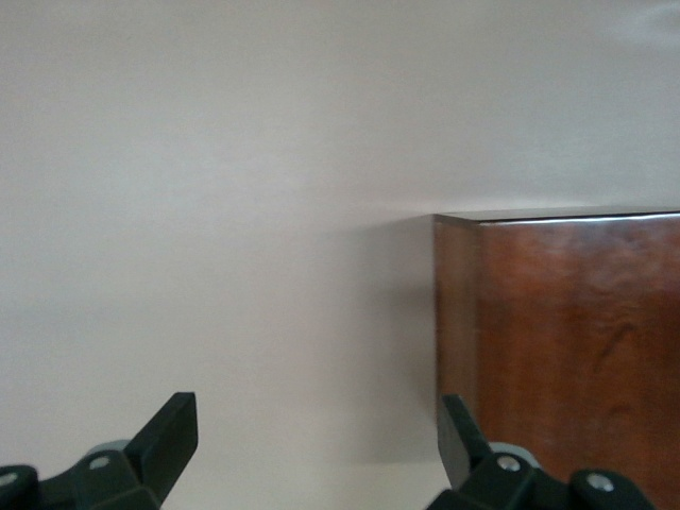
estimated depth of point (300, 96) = 60 cm
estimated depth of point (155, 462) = 12 cm
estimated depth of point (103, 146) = 61 cm
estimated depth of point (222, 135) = 61 cm
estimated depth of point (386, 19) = 58 cm
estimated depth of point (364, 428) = 67 cm
